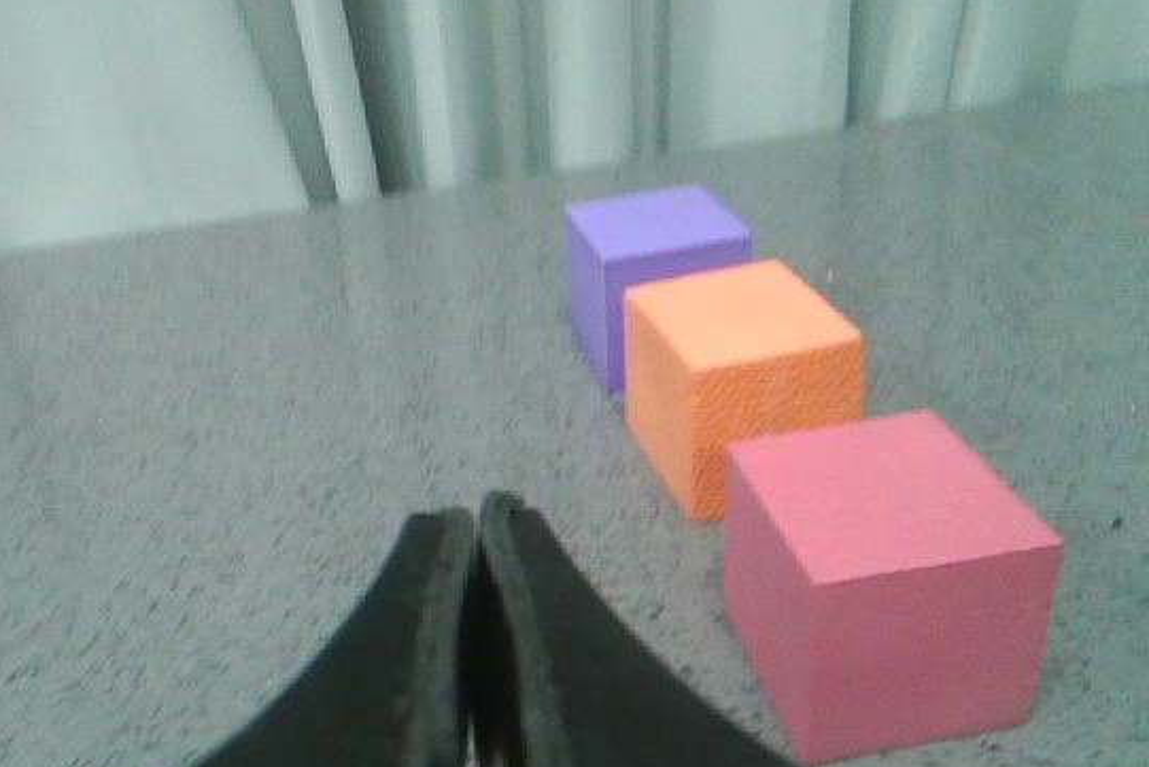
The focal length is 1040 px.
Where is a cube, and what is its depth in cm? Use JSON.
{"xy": [890, 574], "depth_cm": 23.9}
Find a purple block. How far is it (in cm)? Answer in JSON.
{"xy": [655, 234], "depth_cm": 41.8}
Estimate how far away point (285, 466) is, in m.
0.406
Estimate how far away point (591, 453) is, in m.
0.393
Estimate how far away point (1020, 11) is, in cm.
67.5
